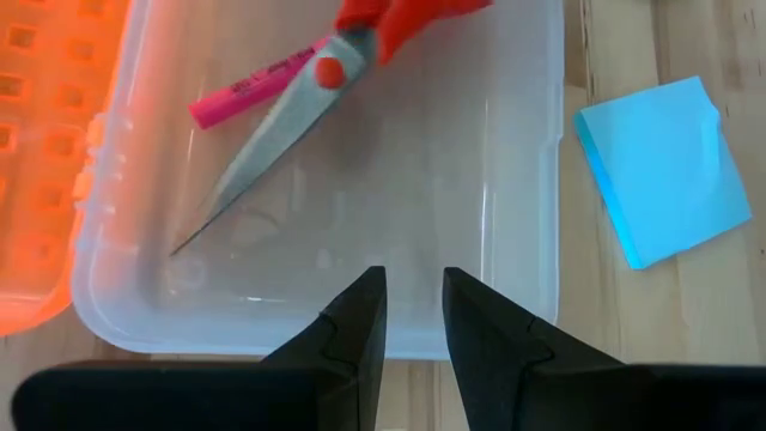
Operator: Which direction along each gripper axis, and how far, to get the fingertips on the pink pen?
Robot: Move the gripper 0.05 meters left, 0.05 meters up and 0.05 meters forward.
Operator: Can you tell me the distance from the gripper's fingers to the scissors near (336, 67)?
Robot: It measures 0.08 meters.
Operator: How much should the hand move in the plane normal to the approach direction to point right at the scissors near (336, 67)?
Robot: The in-plane displacement from the gripper axis to the scissors near (336, 67) amounts to 0.03 meters left and 0.06 meters up.
